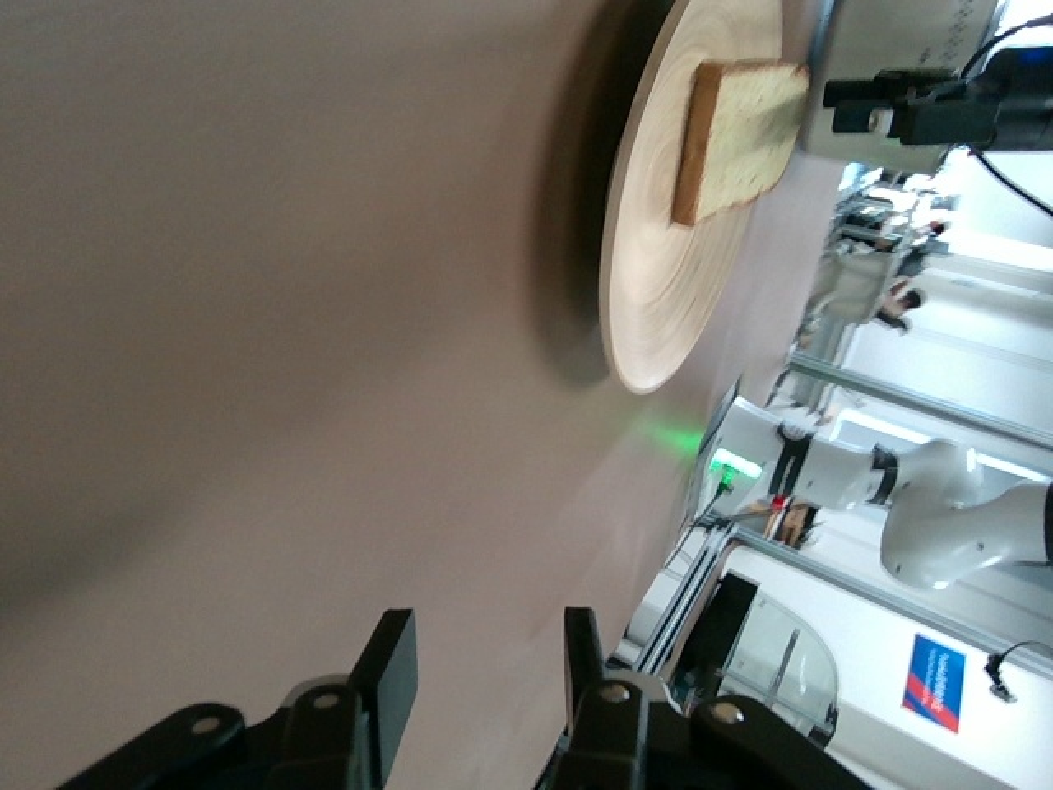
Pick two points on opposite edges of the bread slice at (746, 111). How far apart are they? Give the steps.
True span: about 11.1 cm
Endpoints: (730, 205), (755, 61)
Apparent span = sqrt((755 - 730)^2 + (205 - 61)^2) = 146 px
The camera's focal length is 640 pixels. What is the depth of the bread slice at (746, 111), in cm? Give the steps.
Depth = focal length * true span / apparent span = 640 * 11.1 / 146 = 48.7 cm
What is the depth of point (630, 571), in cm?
89.3
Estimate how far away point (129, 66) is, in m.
0.160
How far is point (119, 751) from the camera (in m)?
0.102
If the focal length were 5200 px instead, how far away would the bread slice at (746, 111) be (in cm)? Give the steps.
Depth = focal length * true span / apparent span = 5200 * 11.1 / 146 = 395.3 cm
